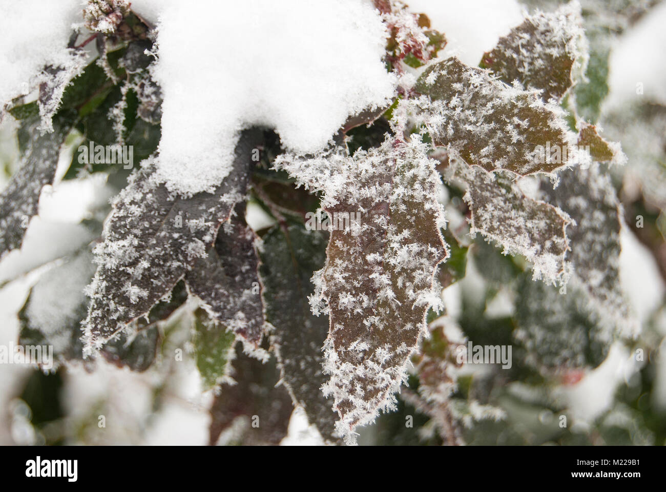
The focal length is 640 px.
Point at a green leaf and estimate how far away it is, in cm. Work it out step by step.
Position in the image: (297, 318)
Edges: (284, 228), (324, 438)
Apparent span = sqrt((324 - 284)^2 + (438 - 228)^2) = 214 px
Real span: about 5.0 cm
Distance from the camera = focal length * real span / apparent span = 640 * 5.0 / 214 = 15.0 cm
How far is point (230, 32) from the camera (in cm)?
12.0
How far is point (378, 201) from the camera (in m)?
0.112
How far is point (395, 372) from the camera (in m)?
0.106
